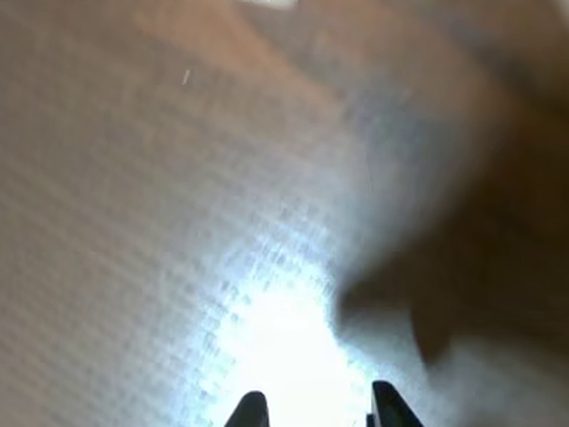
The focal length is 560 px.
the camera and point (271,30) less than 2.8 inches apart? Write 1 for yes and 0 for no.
0

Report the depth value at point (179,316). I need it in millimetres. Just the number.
125

